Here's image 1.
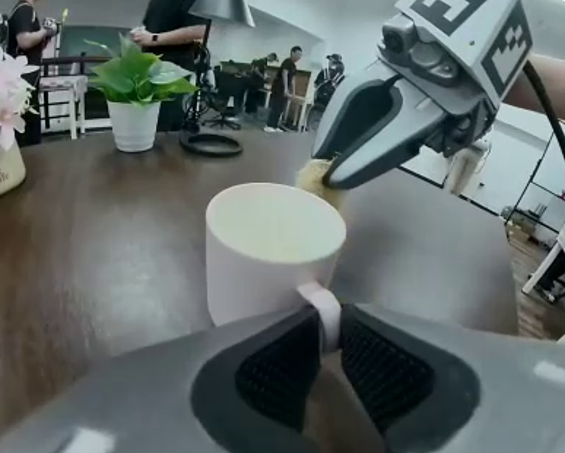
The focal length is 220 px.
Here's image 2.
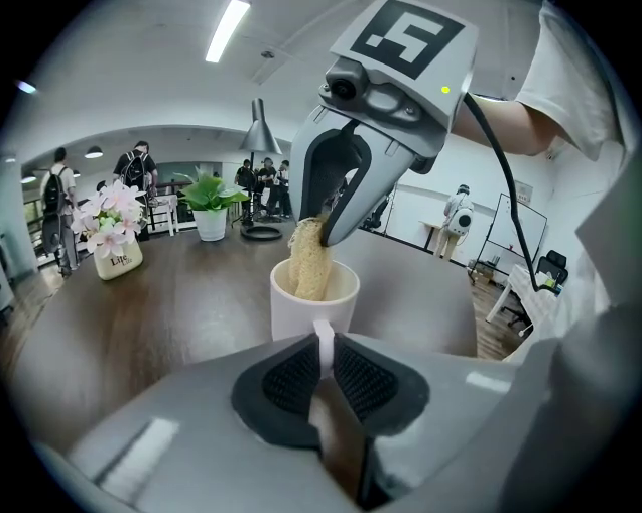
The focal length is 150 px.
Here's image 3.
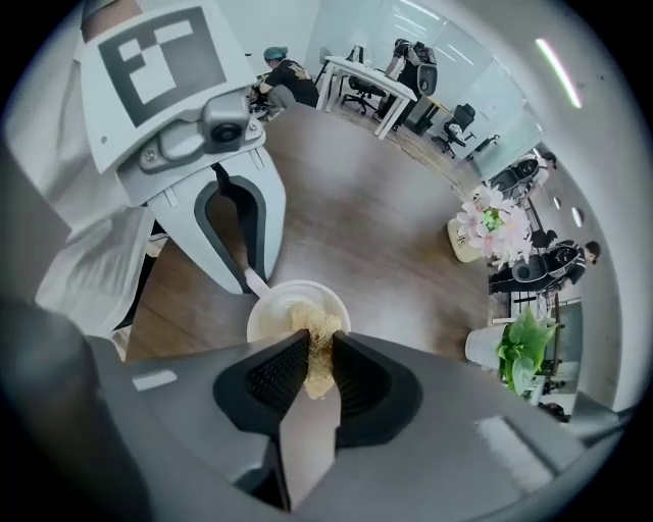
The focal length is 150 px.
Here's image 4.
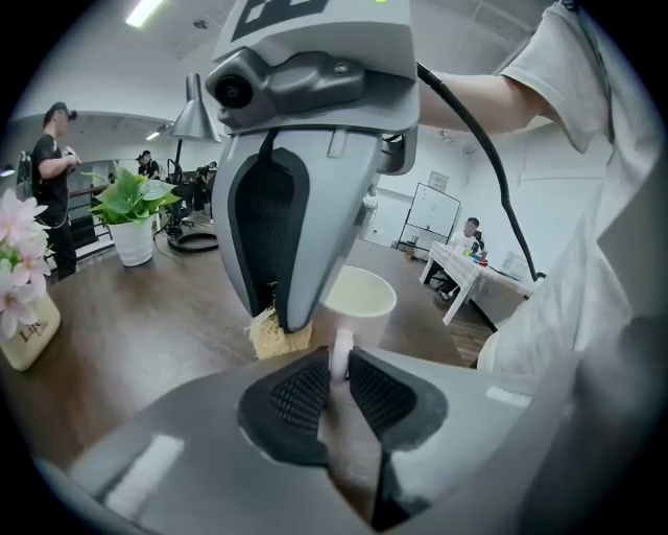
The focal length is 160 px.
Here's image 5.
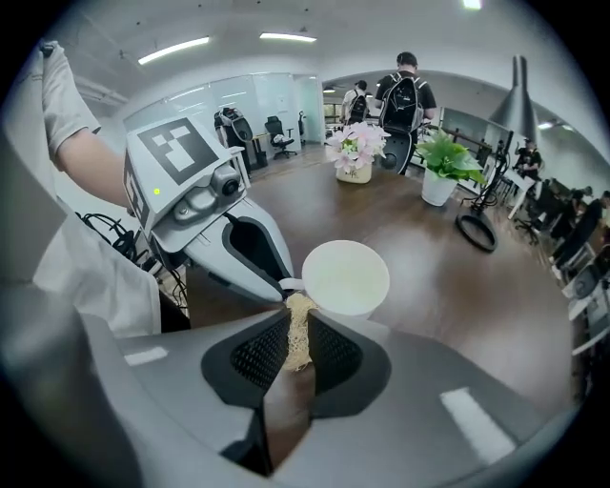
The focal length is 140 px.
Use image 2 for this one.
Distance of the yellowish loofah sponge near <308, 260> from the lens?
12.8 cm
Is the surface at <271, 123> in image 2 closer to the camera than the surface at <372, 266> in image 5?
No
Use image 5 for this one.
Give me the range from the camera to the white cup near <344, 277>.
13.1 cm
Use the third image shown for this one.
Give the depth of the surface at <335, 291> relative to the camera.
22.2 cm
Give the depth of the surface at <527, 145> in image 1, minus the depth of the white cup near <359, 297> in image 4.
161.9 cm
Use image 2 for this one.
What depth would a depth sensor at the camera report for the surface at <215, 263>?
30.5 cm
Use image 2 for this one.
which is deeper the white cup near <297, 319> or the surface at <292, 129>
The surface at <292, 129>
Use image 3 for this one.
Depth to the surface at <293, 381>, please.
8.3 cm
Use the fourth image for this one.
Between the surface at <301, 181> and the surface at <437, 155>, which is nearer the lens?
The surface at <301, 181>
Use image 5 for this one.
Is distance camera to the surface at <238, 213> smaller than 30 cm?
Yes
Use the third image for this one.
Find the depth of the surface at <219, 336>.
16.2 cm
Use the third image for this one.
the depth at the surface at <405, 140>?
207.2 cm
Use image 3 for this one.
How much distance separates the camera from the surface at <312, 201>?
25.5 cm
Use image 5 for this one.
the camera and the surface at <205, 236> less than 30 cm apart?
Yes
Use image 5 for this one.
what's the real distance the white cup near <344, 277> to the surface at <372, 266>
2.8 cm
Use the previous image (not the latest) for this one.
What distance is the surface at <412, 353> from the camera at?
18.9 cm
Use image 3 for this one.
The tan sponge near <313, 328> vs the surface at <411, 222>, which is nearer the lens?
The tan sponge near <313, 328>
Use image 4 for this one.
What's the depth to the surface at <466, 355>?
124.4 cm
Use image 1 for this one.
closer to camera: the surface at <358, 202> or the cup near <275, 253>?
The cup near <275, 253>
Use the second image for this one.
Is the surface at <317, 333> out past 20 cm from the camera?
No
